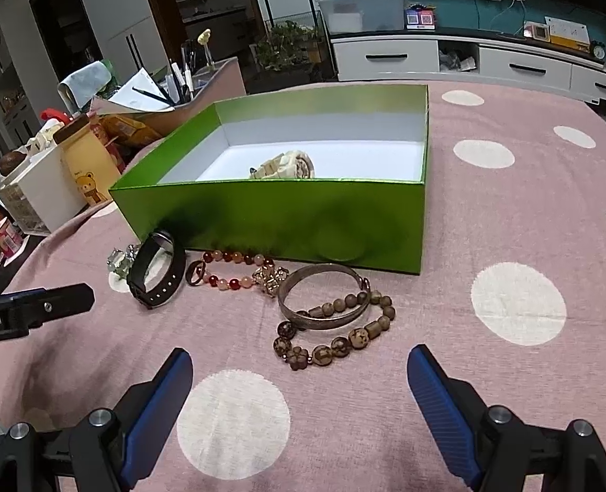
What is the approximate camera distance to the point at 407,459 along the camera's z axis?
0.423 ft

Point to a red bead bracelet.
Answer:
(225,273)

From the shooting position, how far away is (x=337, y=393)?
165 millimetres

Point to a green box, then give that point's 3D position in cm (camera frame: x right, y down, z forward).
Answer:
(284, 217), at (-1.2, -1.9, 21.7)

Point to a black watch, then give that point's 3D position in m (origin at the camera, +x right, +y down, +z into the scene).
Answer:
(154, 267), at (-0.140, 0.019, 0.282)

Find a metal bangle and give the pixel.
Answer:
(323,293)

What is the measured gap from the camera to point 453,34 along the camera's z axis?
53.12 inches

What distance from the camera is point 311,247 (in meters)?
0.229

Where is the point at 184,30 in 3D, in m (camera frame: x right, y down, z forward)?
(-1.027, -1.914, 2.224)

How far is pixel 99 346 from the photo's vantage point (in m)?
0.223

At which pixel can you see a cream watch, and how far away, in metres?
(283, 166), 0.283 metres

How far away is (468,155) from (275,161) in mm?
212

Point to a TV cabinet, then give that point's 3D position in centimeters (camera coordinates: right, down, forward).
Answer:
[480,60], at (97.7, -104.6, 137.6)

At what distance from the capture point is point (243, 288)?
0.239 meters

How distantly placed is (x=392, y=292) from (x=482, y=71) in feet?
6.036

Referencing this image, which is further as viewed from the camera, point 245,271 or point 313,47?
point 313,47

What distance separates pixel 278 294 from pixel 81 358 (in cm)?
18.4

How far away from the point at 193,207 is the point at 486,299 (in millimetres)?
223

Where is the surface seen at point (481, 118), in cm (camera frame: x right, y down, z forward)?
(25.0, -18.4, 38.0)

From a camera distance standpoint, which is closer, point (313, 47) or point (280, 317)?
point (280, 317)

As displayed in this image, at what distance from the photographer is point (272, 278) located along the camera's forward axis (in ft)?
0.738

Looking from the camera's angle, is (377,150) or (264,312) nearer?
(264,312)

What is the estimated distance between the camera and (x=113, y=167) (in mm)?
425
